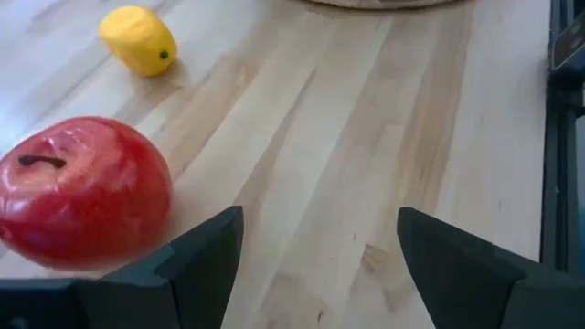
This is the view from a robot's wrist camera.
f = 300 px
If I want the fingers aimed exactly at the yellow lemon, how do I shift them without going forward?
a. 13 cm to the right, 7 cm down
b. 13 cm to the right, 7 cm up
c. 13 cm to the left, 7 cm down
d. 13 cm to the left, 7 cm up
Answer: d. 13 cm to the left, 7 cm up
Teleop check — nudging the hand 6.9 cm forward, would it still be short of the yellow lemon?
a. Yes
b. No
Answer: a. Yes
